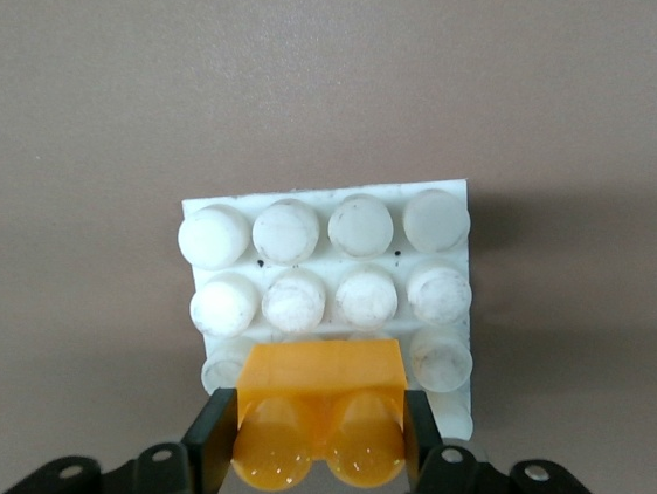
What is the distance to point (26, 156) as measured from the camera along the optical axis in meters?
0.213

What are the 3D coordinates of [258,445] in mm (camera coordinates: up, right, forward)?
(-63, -22, 146)

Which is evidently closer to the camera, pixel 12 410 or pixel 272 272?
pixel 272 272

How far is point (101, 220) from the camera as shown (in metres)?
0.218

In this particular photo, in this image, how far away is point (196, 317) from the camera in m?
0.203

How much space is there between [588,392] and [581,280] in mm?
61

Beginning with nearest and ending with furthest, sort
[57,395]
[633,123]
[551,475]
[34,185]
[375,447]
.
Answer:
[551,475] < [375,447] < [633,123] < [34,185] < [57,395]

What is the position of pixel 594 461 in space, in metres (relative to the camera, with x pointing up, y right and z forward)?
(-0.114, 0.141, 0.234)

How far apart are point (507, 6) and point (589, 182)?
8.5 centimetres

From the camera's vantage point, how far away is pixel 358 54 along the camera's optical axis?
7.60 inches

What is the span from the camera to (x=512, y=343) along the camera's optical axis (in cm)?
22.0

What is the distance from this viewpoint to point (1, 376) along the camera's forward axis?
0.791 ft

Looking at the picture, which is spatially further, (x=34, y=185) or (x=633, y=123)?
(x=34, y=185)

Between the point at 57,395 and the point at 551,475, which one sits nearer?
the point at 551,475

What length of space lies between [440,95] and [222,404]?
5.94 inches

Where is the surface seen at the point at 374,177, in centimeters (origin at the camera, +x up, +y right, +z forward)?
(3.2, 2.1, 20.6)

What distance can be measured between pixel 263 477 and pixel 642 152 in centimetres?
20.4

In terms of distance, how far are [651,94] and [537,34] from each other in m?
0.057

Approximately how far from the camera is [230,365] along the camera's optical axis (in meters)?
0.204

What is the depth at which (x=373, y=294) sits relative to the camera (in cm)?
19.7

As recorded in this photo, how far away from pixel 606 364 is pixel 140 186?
24.2 centimetres

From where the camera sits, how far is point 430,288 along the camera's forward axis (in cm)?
19.2

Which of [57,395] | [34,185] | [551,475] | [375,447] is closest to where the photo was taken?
[551,475]
